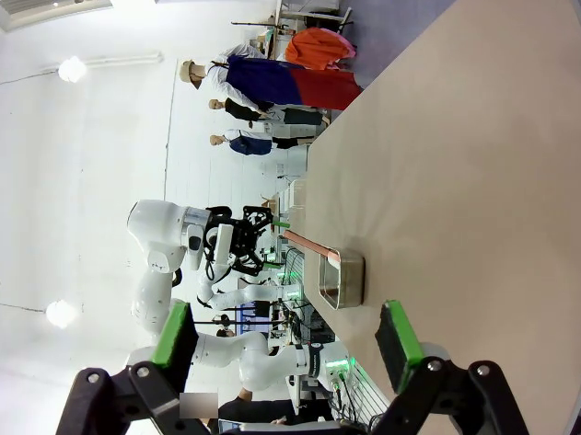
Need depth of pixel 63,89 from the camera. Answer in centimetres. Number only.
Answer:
402.0
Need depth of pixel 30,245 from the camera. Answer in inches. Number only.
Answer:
147.7
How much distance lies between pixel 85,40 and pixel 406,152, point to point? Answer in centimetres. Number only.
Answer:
521.7
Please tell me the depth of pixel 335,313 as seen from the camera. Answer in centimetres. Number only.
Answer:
86.3
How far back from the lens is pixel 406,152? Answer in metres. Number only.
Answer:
0.503
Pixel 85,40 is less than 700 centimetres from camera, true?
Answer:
yes
